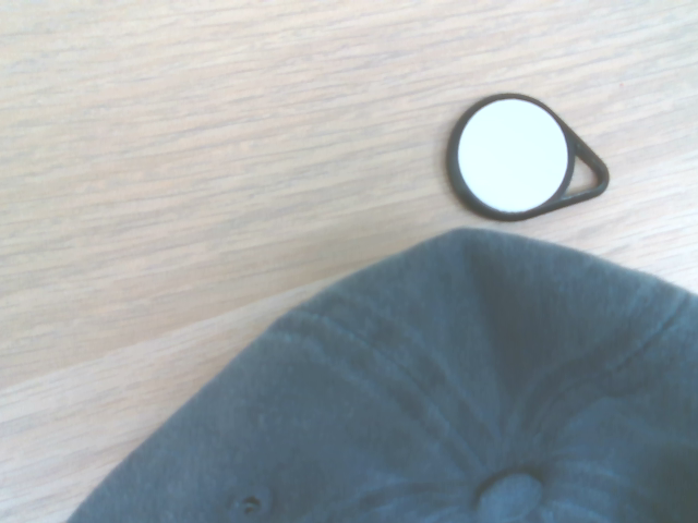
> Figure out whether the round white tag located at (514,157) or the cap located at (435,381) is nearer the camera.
cap
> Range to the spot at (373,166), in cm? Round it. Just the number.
18
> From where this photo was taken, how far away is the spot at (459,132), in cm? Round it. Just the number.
18
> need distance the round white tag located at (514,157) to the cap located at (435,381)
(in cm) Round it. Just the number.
7
